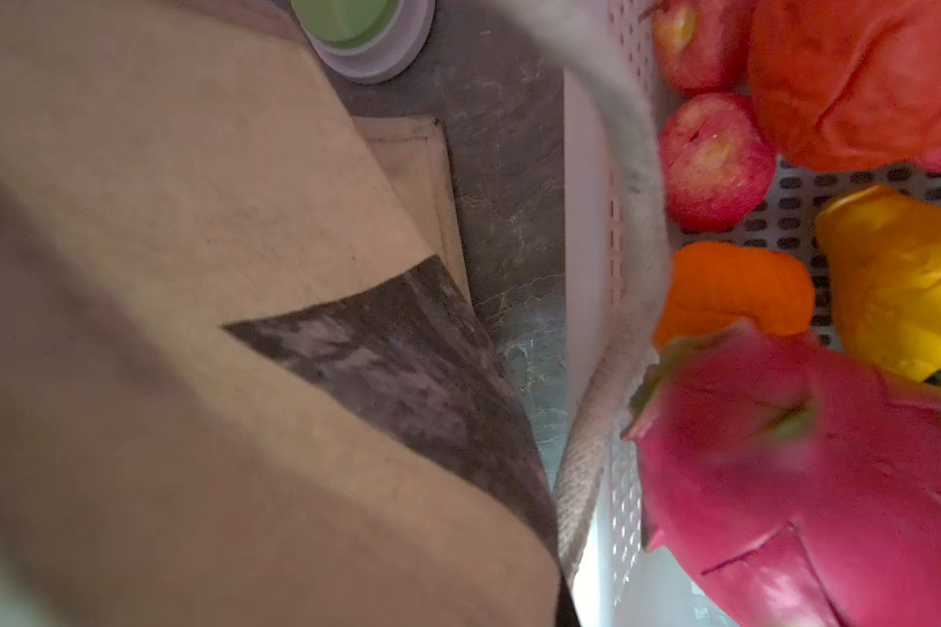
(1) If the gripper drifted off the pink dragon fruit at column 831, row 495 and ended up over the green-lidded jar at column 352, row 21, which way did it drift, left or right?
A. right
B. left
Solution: B
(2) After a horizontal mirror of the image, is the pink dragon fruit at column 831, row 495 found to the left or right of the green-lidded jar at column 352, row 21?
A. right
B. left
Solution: B
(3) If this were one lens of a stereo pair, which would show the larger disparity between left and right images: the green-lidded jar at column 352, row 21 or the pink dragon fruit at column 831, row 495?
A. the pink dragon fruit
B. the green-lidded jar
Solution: A
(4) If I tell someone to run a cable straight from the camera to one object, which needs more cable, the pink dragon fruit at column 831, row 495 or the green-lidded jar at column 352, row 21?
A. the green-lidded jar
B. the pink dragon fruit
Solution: A
